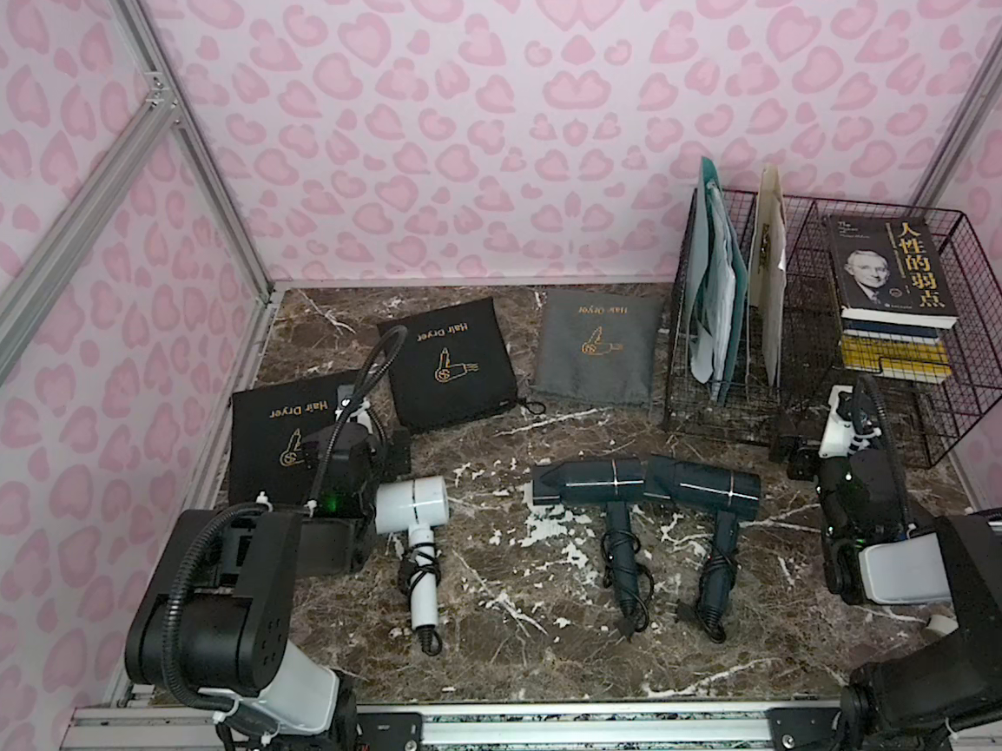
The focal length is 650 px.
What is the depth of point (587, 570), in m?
0.89
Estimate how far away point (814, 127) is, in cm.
103.5
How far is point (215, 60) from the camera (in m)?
0.94
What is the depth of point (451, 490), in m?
0.96
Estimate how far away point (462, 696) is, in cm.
79.3
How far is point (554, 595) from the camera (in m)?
0.87
